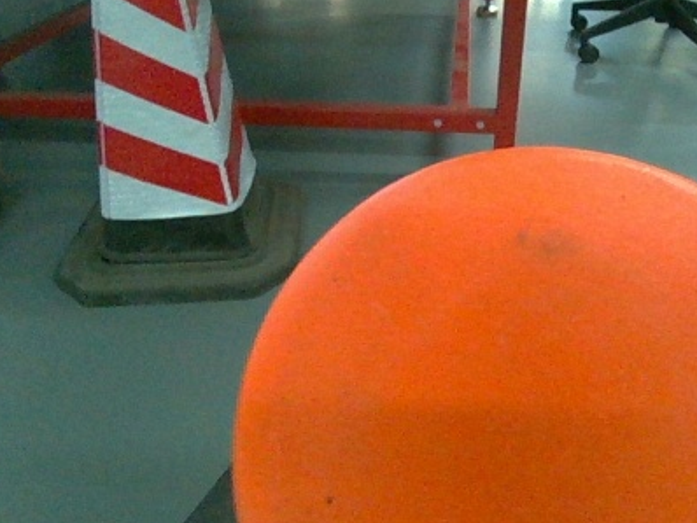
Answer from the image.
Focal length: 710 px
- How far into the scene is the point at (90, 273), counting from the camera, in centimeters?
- 113 cm
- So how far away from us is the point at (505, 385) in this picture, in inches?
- 3 in
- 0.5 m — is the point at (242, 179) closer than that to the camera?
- no
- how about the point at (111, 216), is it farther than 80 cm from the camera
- yes
